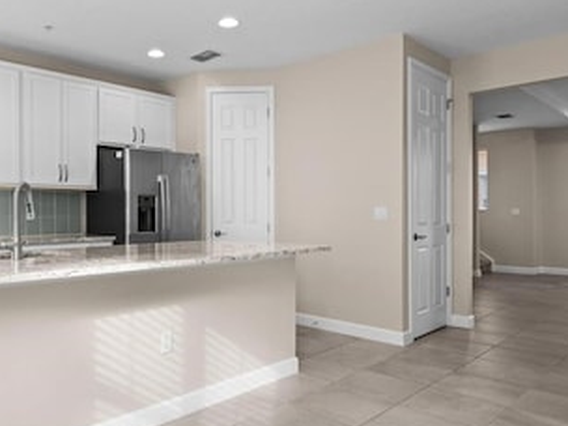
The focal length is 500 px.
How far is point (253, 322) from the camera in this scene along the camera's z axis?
3.18 meters

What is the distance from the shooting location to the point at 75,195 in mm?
4733

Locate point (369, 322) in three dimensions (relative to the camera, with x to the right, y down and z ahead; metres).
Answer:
(0.68, 0.94, 4.53)

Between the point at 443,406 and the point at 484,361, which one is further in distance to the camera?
the point at 484,361

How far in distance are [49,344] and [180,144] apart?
11.2 feet

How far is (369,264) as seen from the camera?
4532 millimetres

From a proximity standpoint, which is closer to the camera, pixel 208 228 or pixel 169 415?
pixel 169 415

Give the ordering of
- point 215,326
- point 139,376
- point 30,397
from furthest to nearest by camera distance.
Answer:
point 215,326 > point 139,376 > point 30,397

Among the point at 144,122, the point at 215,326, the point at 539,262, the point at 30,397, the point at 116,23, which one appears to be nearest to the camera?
the point at 30,397

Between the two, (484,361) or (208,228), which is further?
(208,228)

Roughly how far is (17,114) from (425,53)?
139 inches

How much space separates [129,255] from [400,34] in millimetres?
2984

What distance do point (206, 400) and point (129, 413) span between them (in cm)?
54

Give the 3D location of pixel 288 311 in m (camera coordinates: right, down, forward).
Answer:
(0.00, 0.66, 3.46)

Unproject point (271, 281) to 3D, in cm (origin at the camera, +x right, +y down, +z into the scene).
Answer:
(-11, 44, 333)

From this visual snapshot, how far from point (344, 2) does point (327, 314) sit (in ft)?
8.77

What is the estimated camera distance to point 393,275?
14.4 ft

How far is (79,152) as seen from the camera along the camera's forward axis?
14.3 feet

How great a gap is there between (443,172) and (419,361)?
6.26 ft

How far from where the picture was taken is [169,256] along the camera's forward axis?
2.35m

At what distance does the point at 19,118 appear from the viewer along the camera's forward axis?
3884 mm

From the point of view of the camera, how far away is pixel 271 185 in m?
5.08

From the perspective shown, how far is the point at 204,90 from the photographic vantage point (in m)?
5.06
